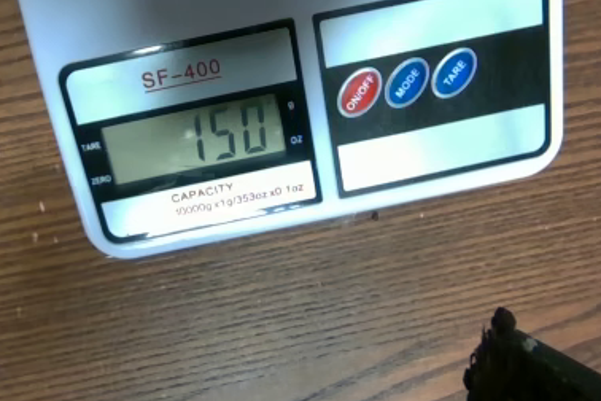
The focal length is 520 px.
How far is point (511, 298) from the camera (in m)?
0.19
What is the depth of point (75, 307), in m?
0.18
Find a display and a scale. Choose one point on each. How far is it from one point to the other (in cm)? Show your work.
Display: at (193, 137), depth ≈ 15.3 cm
Scale: at (209, 8), depth ≈ 14.4 cm
Gap in the image plane ≈ 3.6 cm
Depth gap = 15.3 - 14.4 = 0.9 cm
Straight-line distance = sqrt(gap in the image plane^2 + depth gap^2) = sqrt(3.6^2 + 0.9^2) = 3.7 cm
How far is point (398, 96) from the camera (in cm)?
15.4
